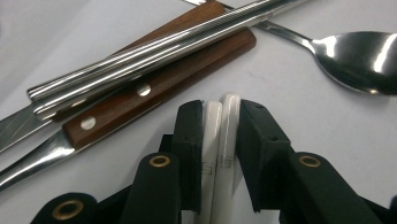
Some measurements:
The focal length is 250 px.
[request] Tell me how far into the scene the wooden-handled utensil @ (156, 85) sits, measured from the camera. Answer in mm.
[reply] Roughly 110 millimetres.
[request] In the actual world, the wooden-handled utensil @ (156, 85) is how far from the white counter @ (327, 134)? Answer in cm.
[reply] Around 8.2 centimetres.
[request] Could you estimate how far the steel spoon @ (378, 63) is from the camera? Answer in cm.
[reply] Approximately 11.6 centimetres.
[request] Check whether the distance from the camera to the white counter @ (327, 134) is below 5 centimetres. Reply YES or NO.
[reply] NO.
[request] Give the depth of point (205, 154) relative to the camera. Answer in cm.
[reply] Close to 9.2 centimetres.
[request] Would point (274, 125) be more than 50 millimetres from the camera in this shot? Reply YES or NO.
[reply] YES.
